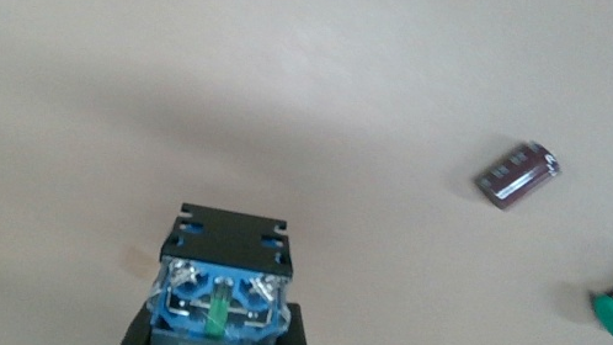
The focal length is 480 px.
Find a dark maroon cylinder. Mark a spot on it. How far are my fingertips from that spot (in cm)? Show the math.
Where the fingertips would meet: pixel (224, 329), depth ≈ 16.4 cm
Dark maroon cylinder: pixel (527, 166), depth ≈ 35.7 cm
Forward = object depth - fingertip depth = 35.7 - 16.4 = 19.3 cm
Right of the fingertips ≈ 21.6 cm
Down from the fingertips ≈ -5.1 cm
Total distance = sqrt(forward^2 + right^2 + down^2) = sqrt(19.3^2 + 21.6^2 + (-5.1)^2) = 29.4 cm
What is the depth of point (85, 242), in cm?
41.6
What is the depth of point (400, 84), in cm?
37.7
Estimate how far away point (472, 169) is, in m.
0.383
